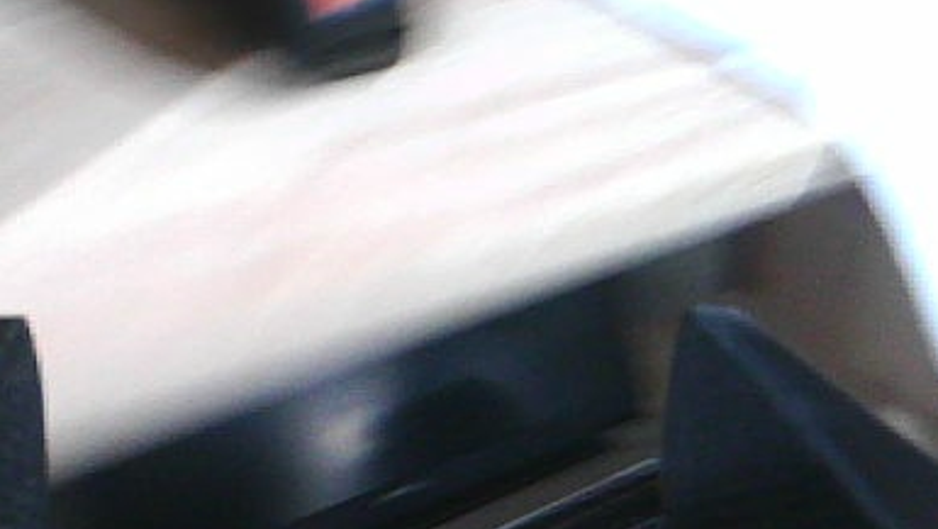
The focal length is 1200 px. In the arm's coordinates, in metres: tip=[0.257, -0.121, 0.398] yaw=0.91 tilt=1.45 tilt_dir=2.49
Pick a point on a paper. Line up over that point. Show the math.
Paper: at (924, 76)
Where the gripper would land: below the image
Offset right in the image ~ 0.149 m
Offset up in the image ~ 0.183 m
Image right, in the arm's axes = (cos(yaw), sin(yaw)) = (cos(0.91), sin(0.91)) = (0.614, 0.790)
Image up, in the arm's axes = (-sin(yaw), cos(yaw)) = (-0.790, 0.614)
Move = offset right * image right + offset up * image up = 0.149 * (0.614, 0.790) + 0.183 * (-0.790, 0.614) = (-0.053, 0.230) m
Target = tip + move = (0.257, -0.121) + (-0.053, 0.230) = (0.204, 0.109) m
Length of the move = sqrt((-0.053)**2 + 0.230**2) = 0.236 m
Lined up before moving (within 0.02 m)? 0.236 >= 0.02, so no
